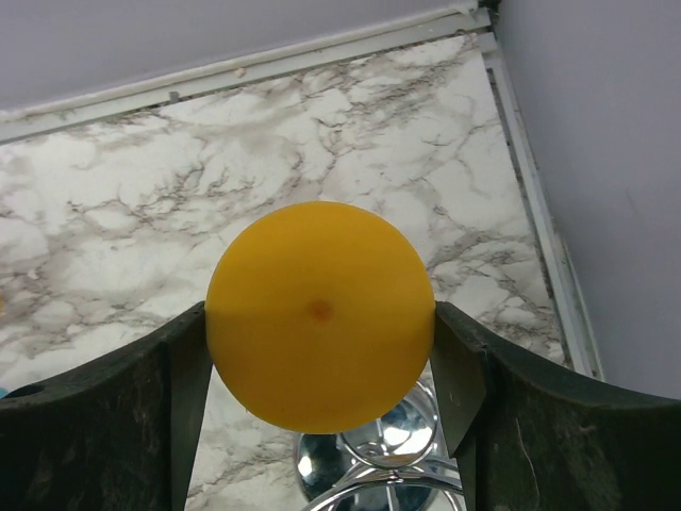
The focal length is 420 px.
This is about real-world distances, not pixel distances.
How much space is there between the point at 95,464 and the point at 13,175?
19.47 inches

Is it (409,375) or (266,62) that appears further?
(266,62)

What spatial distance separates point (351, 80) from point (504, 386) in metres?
0.42

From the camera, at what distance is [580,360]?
424 mm

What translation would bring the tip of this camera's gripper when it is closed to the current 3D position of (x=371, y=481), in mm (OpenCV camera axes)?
(23, 109, 86)

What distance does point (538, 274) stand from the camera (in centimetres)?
41.7

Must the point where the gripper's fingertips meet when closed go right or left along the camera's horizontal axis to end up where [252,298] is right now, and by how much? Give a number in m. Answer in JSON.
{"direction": "left", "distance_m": 0.020}

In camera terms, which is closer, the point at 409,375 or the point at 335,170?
the point at 409,375

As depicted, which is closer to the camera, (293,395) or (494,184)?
(293,395)

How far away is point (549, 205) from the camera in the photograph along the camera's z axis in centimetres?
45.3

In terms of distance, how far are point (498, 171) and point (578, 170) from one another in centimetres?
7.4

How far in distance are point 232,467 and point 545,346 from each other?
1.084 ft

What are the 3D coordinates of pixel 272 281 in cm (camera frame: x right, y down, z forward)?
(-2.1, 0.7, 12.7)

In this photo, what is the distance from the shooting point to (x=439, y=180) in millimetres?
428

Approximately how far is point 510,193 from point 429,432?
247 millimetres

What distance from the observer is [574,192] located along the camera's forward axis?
1.384 ft

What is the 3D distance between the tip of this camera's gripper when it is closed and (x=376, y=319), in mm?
29

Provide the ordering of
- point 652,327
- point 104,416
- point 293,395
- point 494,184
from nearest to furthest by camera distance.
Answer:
point 104,416 < point 293,395 < point 652,327 < point 494,184

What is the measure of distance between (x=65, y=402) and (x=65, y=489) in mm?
14

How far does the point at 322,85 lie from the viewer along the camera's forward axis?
440 mm

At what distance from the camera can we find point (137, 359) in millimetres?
93

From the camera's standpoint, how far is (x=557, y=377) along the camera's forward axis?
7.8cm

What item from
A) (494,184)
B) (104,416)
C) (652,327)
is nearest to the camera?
(104,416)

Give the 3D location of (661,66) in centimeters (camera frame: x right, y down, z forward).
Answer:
(22.1, -13.2, 28.7)

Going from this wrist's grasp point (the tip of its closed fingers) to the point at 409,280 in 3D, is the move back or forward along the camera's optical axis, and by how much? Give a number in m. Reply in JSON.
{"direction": "back", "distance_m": 0.020}

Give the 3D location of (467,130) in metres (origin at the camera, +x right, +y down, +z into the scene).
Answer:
(0.129, -0.131, 0.431)

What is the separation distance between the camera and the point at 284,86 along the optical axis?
44.1cm
